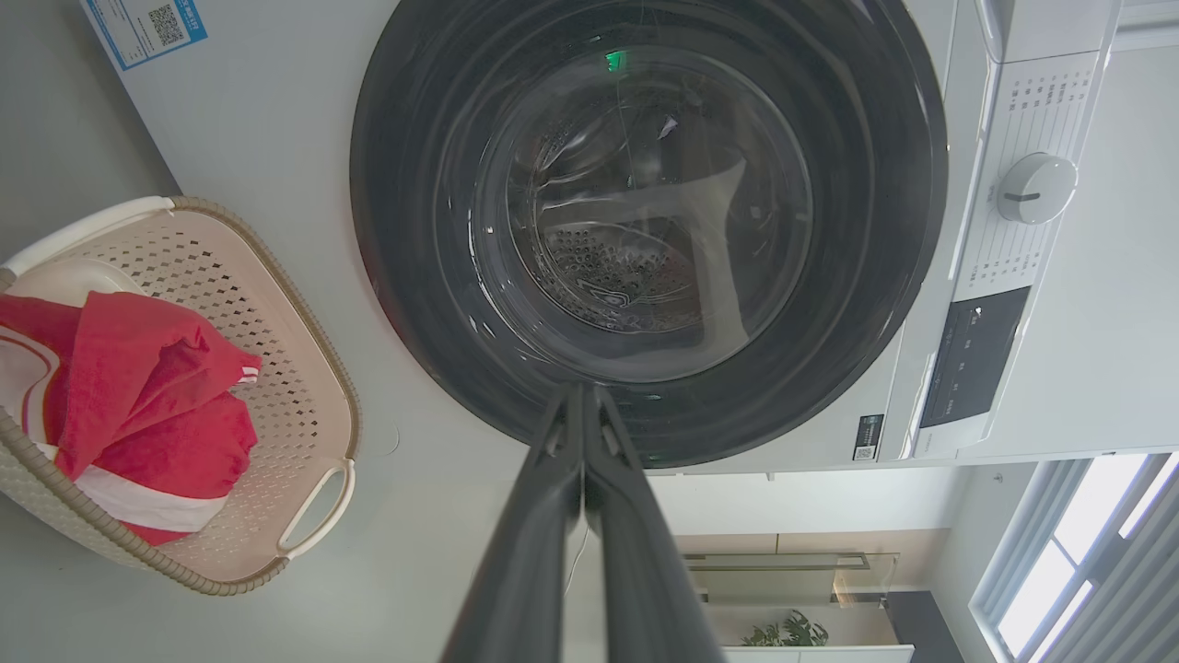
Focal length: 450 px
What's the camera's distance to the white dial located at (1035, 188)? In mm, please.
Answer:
304mm
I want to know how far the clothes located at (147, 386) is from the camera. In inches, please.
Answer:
11.7in
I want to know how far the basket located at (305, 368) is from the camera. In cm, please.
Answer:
44.0cm
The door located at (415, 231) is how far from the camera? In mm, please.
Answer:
372mm
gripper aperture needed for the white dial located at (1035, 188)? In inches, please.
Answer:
1.9in
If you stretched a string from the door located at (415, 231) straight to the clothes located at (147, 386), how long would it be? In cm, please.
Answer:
21.3cm
